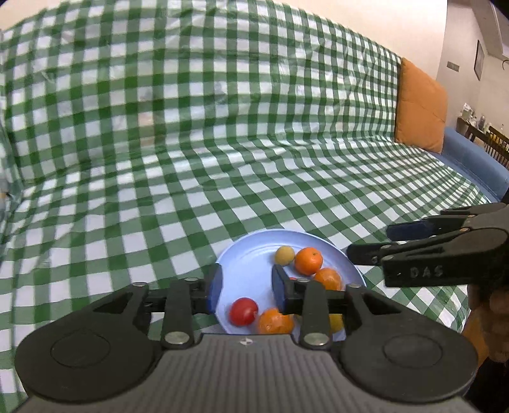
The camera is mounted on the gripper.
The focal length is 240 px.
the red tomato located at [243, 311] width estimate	3.2 cm.
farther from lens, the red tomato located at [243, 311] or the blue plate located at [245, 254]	The blue plate.
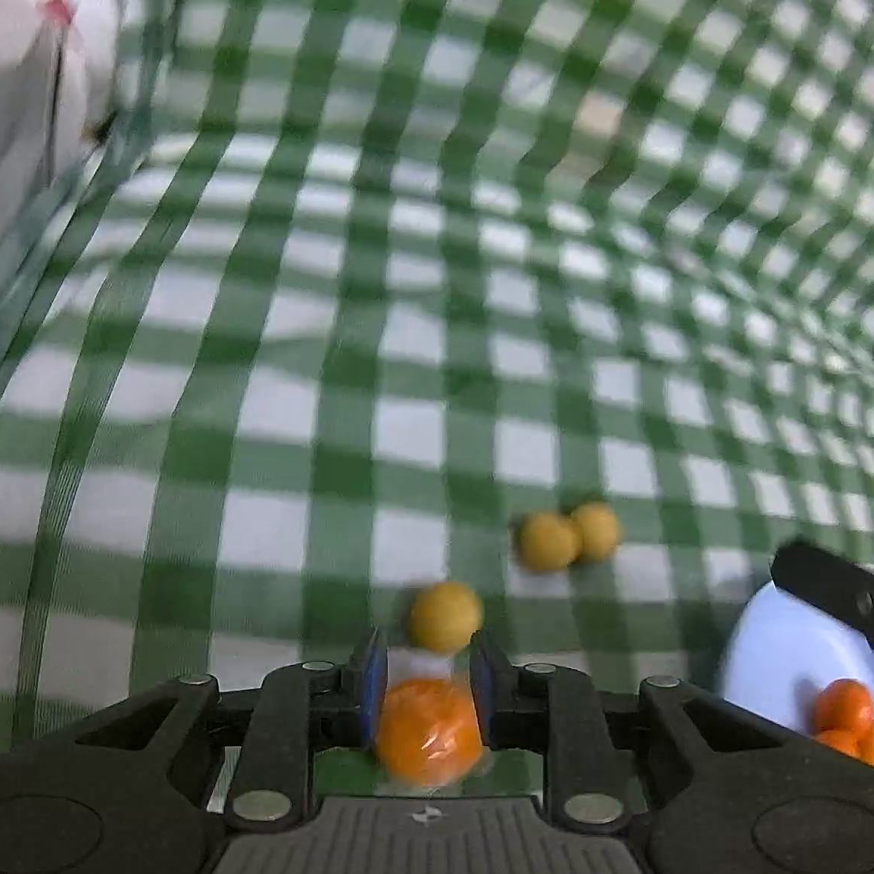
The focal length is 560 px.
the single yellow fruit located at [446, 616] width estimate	2.9 cm.
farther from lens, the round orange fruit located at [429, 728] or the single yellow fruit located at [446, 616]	The single yellow fruit.
